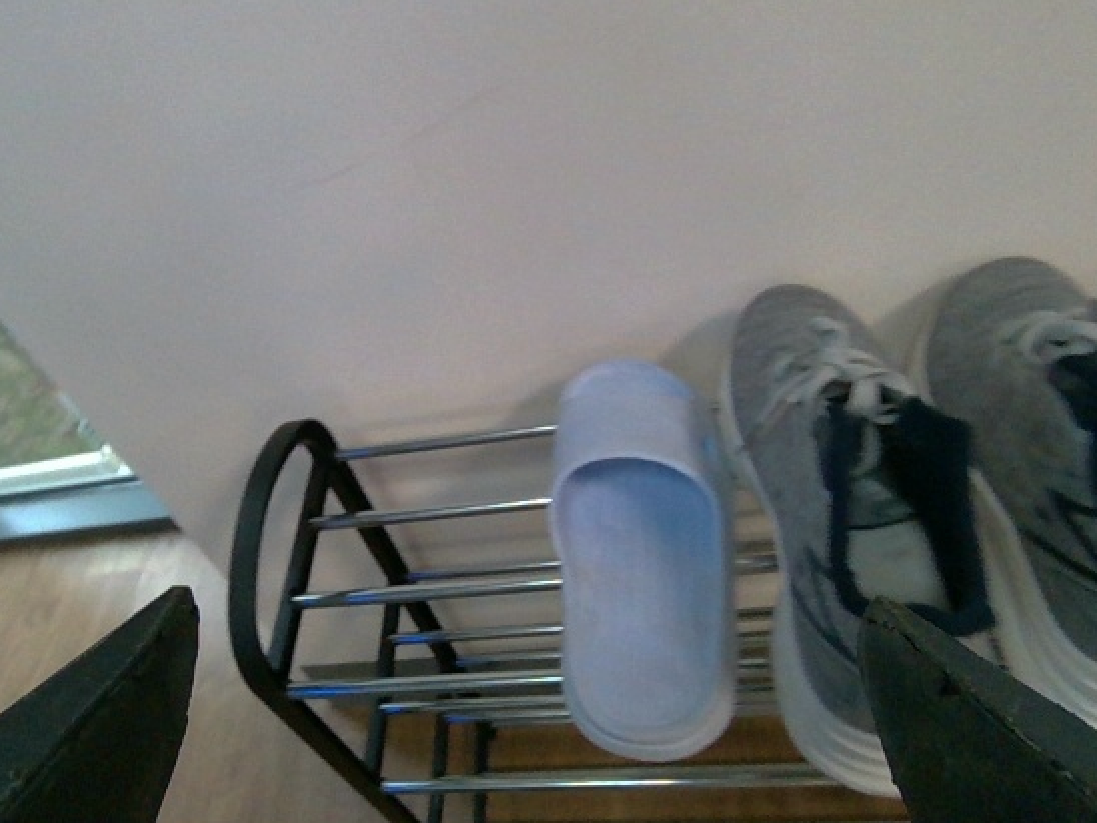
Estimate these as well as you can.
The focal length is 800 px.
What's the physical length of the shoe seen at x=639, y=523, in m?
0.202 m
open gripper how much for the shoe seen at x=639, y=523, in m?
0.085 m
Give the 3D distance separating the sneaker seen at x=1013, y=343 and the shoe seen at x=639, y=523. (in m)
0.192 m
